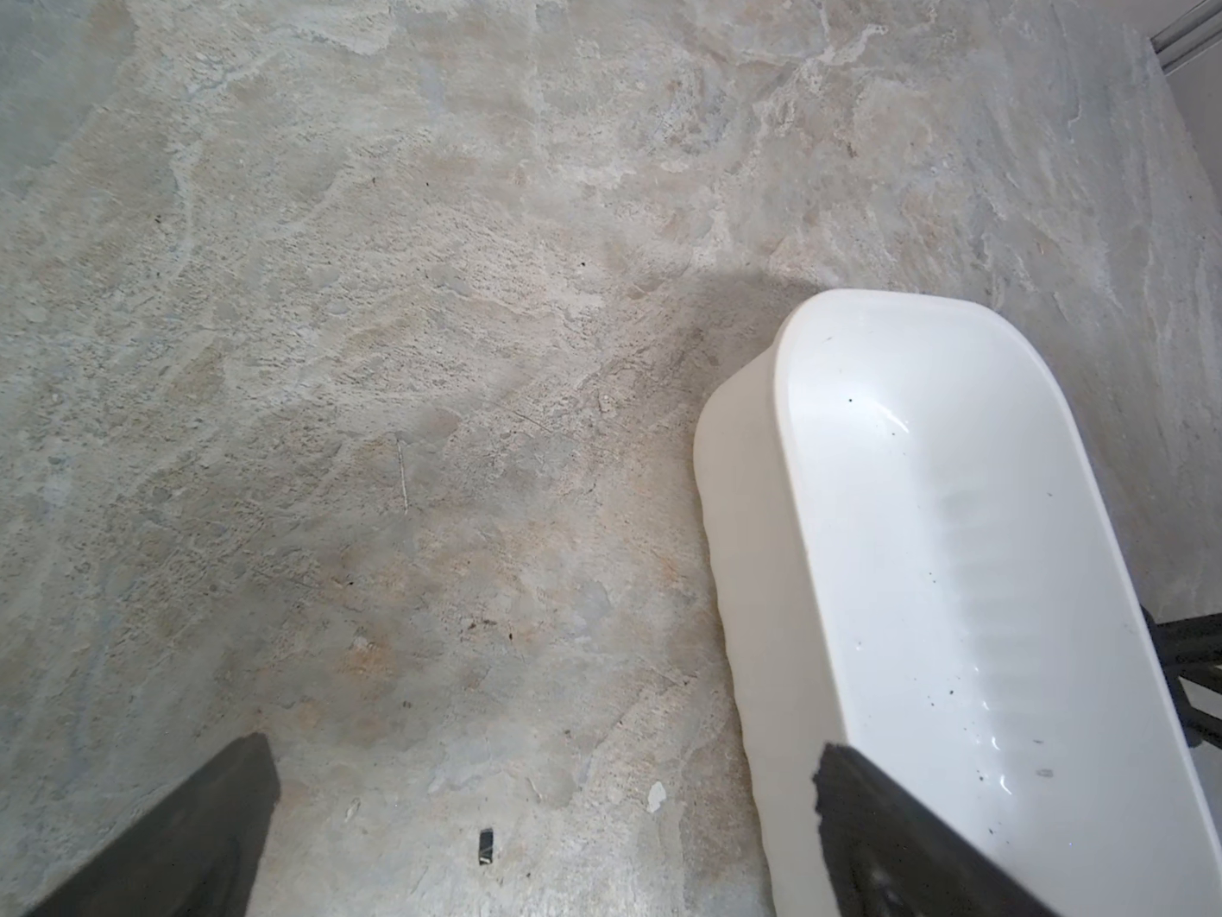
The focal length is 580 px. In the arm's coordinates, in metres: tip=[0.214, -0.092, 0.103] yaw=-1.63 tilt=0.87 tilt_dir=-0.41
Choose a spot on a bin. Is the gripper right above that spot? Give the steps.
Bin: at (954, 553)
Where the gripper would land: (437, 678)
Offset right in the image ≈ 0.246 m
Offset up in the image ≈ 0.044 m
Image right, in the arm's axes = (cos(yaw), sin(yaw)) = (cos(-1.63), sin(-1.63)) = (-0.059, -0.998)
Image up, in the arm's axes = (-sin(yaw), cos(yaw)) = (0.998, -0.059)
Move = offset right × image right + offset up × image up = 0.246 × (-0.059, -0.998) + 0.044 × (0.998, -0.059) = (0.029, -0.248) m
Goal = tip + move = (0.214, -0.092) + (0.029, -0.248) = (0.243, -0.340) m
Length of the move = √(0.029² + (-0.248)²) = 0.250 m
Lined up (within 0.02 m)? 0.250 ≥ 0.02, so no
